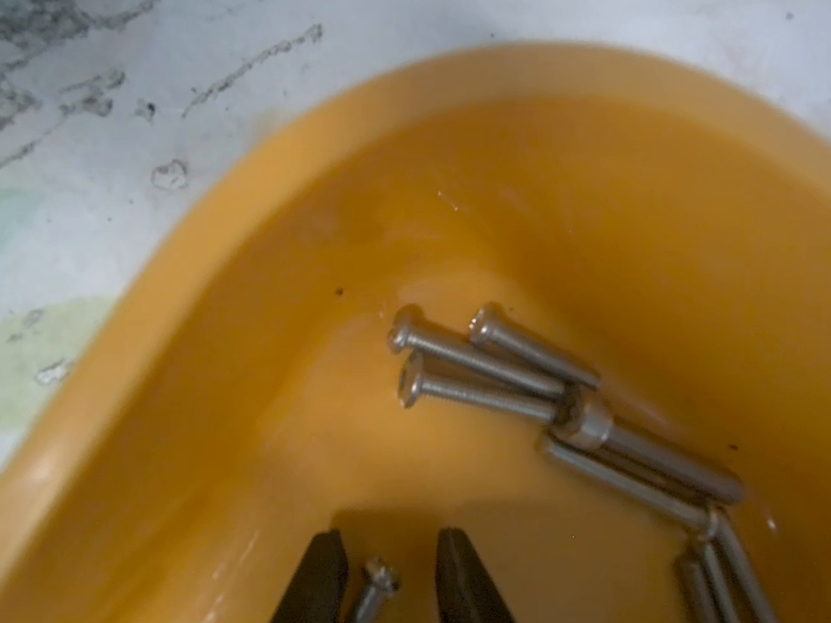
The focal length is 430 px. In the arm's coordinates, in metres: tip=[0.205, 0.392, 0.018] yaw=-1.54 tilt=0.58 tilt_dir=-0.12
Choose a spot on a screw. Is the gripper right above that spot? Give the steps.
Screw: at (413, 333)
Going straight down, the gripper lands at: (381, 546)
Gap right in the picture ≈ 0.006 m
Gap up in the picture ≈ 0.044 m
Picture right, in the arm's axes = (cos(yaw), sin(yaw)) = (cos(-1.54), sin(-1.54)) = (0.031, -1.000)
Picture up, in the arm's axes = (-sin(yaw), cos(yaw)) = (1.000, 0.031)
Move = gap right * picture right + gap up * picture up = 0.006 * (0.031, -1.000) + 0.044 * (1.000, 0.031) = (0.044, -0.005) m
New position = tip + move = (0.205, 0.392) + (0.044, -0.005) = (0.249, 0.387) m
Length of the move = sqrt(0.044^2 + (-0.005)^2) = 0.044 m
Lined up (within 0.02 m)? 0.044 >= 0.02, so no
